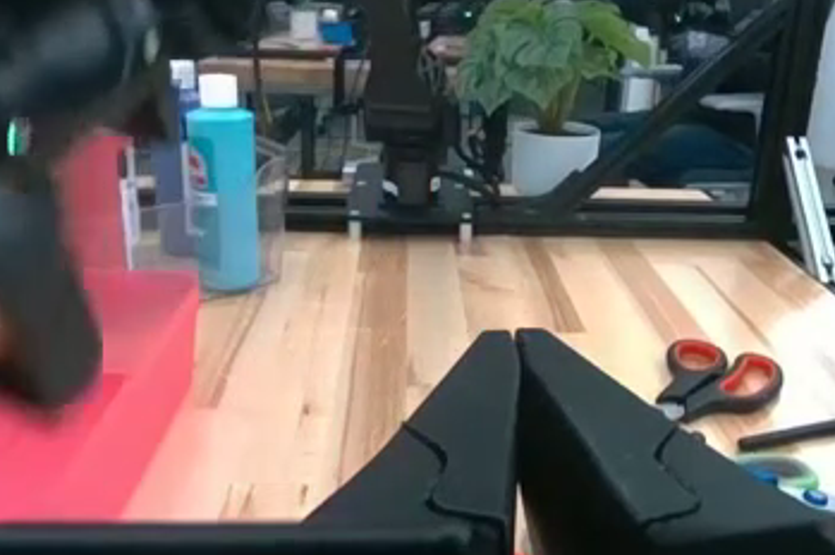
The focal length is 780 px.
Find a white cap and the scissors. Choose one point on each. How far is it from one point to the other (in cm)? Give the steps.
White cap: at (216, 87), depth ≈ 59.5 cm
Scissors: at (711, 381), depth ≈ 50.3 cm
Offset across the image ≈ 40.6 cm
Depth offset = 59.5 - 50.3 = 9.2 cm
Straight-line distance = sqrt(offset across the image^2 + depth offset^2) = sqrt(40.6^2 + 9.2^2) = 41.6 cm
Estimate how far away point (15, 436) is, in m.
0.429
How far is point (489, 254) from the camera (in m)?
0.725
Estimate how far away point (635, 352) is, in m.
0.549
